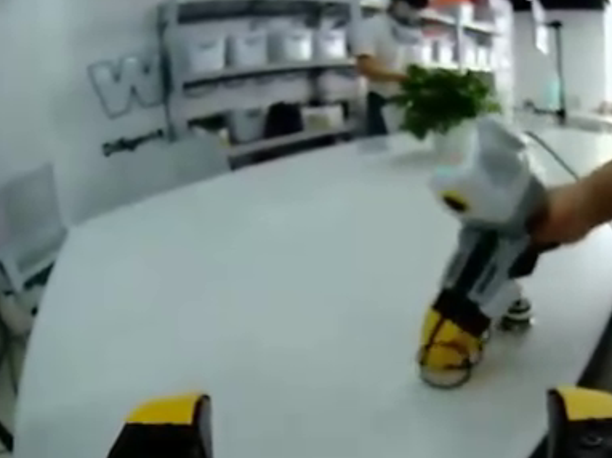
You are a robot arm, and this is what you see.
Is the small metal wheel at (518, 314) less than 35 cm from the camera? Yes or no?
Yes
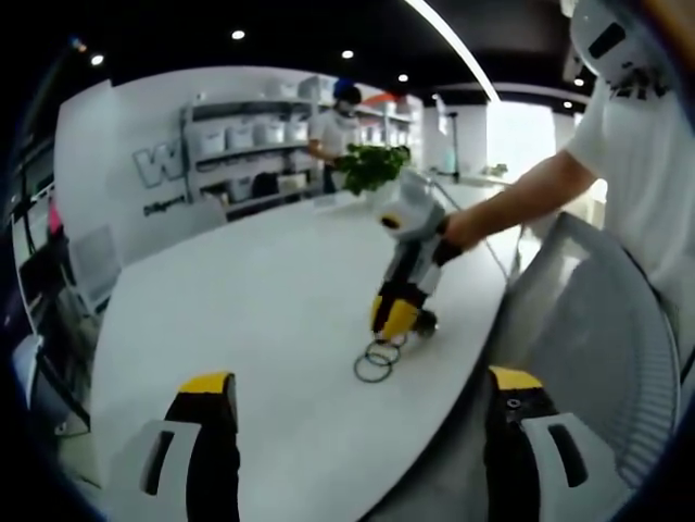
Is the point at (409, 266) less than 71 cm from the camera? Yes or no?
Yes
